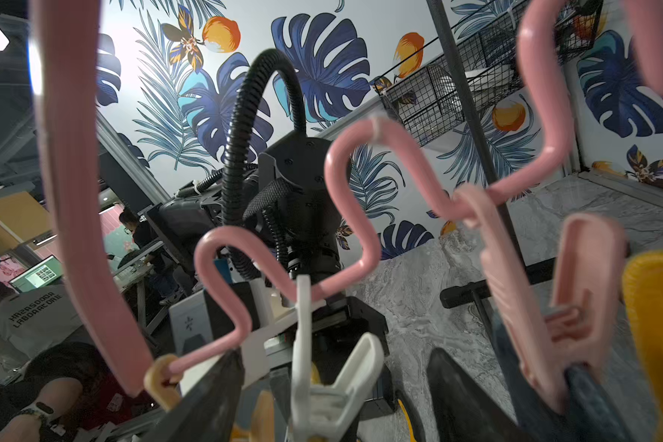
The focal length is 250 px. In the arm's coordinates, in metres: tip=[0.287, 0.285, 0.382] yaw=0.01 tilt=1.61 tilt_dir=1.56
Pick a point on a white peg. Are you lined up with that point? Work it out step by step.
White peg: at (326, 389)
Going straight down, the gripper lands at: (344, 373)
Error right in the image ≈ -0.008 m
Error up in the image ≈ -0.004 m
Image right, in the arm's axes = (cos(yaw), sin(yaw)) = (cos(0.01), sin(0.01)) = (1.000, 0.010)
Image up, in the arm's axes = (-sin(yaw), cos(yaw)) = (-0.010, 1.000)
Move = error right × image right + error up × image up = -0.008 × (1.000, 0.010) + (-0.004) × (-0.010, 1.000) = (-0.008, -0.004) m
Goal = tip + move = (0.287, 0.285) + (-0.008, -0.004) = (0.279, 0.281) m
Length of the move = √((-0.008)² + (-0.004)²) = 0.009 m
Lined up (within 0.02 m)? 0.009 < 0.02, so yes
